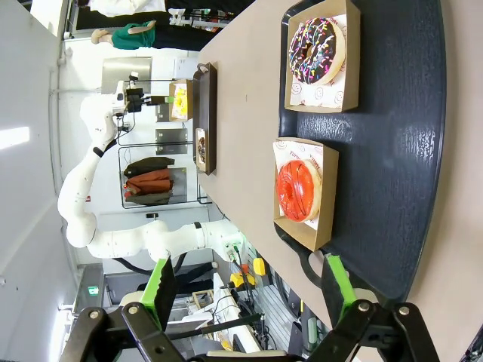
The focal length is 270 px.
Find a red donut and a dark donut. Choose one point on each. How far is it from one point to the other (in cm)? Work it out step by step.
Red donut: pixel (299, 185), depth ≈ 37.9 cm
Dark donut: pixel (315, 33), depth ≈ 29.6 cm
Gap across the image ≈ 18.9 cm
Depth gap = 37.9 - 29.6 = 8.3 cm
Straight-line distance = √(gap across the image² + depth gap²) = √(18.9² + 8.3²) = 20.6 cm
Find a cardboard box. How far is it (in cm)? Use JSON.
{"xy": [324, 11], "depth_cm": 28.7}
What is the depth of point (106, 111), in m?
0.85
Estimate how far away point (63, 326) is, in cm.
265.7
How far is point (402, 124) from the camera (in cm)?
24.2
